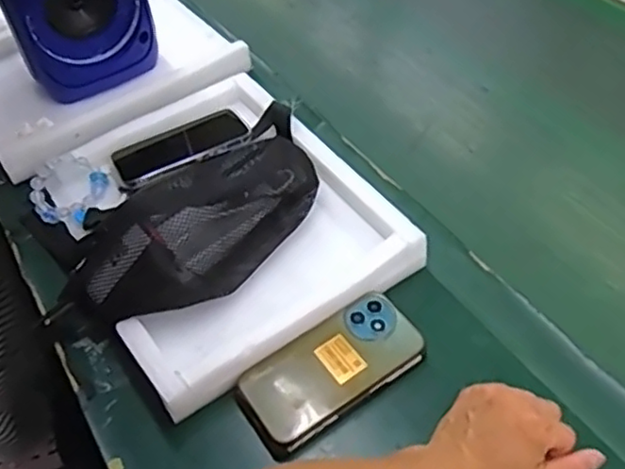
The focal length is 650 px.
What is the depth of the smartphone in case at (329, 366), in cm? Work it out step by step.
Opposite edges: (252, 425), (405, 316)
Physical span ~ 16.5 cm
Apparent span = sqrt((405 - 252)**2 + (425 - 316)**2) = 188 px
Distance = focal length * physical span / apparent span = 650 * 16.5 / 188 = 57.0 cm
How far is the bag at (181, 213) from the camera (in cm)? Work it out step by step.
Opposite edges: (44, 323), (311, 160)
Physical span ~ 31.8 cm
Apparent span = sqrt((311 - 44)**2 + (323 - 160)**2) = 313 px
Distance = focal length * physical span / apparent span = 650 * 31.8 / 313 = 66.0 cm
